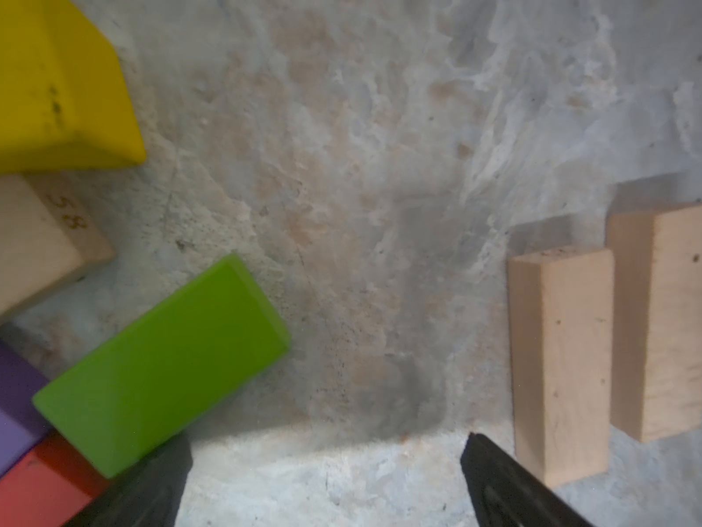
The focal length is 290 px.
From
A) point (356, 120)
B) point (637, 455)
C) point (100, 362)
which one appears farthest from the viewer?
point (637, 455)

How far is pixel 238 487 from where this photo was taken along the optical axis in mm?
95

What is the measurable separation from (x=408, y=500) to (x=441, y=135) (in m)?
0.122

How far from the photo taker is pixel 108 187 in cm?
7.7

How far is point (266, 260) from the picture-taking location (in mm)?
88

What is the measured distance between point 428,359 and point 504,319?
30mm

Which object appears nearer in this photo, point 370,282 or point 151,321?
point 151,321

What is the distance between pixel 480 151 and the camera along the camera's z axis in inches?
3.88

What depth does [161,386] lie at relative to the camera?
0.072 metres

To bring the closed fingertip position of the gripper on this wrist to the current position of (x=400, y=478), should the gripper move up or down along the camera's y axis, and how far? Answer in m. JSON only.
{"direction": "down", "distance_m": 0.020}

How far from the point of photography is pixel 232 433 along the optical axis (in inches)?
3.65

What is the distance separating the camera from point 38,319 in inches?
2.99

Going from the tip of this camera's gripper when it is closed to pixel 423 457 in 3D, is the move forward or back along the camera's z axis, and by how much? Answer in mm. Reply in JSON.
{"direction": "forward", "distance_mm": 19}

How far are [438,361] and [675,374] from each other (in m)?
0.079

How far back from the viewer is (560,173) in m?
0.106

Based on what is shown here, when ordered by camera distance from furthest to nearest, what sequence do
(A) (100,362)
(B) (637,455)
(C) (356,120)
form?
1. (B) (637,455)
2. (C) (356,120)
3. (A) (100,362)

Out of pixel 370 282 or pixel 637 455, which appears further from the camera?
pixel 637 455

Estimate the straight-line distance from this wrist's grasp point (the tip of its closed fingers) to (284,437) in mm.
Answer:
15

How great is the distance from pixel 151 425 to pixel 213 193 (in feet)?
0.203

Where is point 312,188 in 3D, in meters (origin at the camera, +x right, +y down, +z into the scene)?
(-0.012, -0.021, 0.089)

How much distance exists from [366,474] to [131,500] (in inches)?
2.97

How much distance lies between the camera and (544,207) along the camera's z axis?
106mm

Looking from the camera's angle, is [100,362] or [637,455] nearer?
[100,362]

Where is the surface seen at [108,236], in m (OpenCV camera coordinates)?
(-0.069, -0.007, 0.078)

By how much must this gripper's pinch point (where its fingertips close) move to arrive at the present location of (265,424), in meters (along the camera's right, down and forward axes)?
(-0.020, -0.005, 0.004)

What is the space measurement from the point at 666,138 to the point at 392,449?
137mm

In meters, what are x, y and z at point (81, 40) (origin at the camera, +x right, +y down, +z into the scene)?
(-0.057, -0.044, 0.060)
